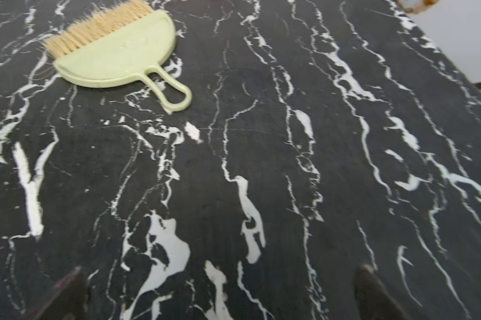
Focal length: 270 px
What left-right and up-down translation of the end effector aligns it with the pale green dustpan, leaving depth alone (centimeters)? A rough figure will do.
=> left by 10cm / up by 3cm
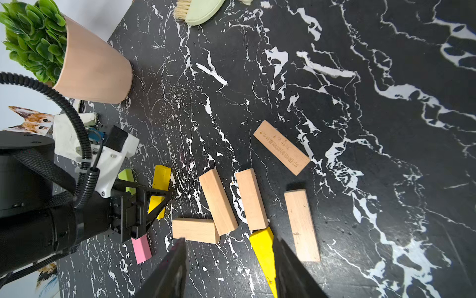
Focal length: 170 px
What left-right and up-down translation of the end effector aligns it with the long yellow block located at 263,248, leaving depth alone (centimeters)? A rough figure will do.
=> right by 4cm / down by 11cm
